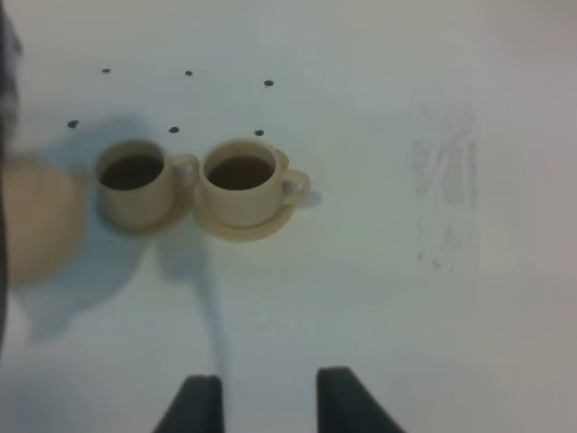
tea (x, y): (239, 171)
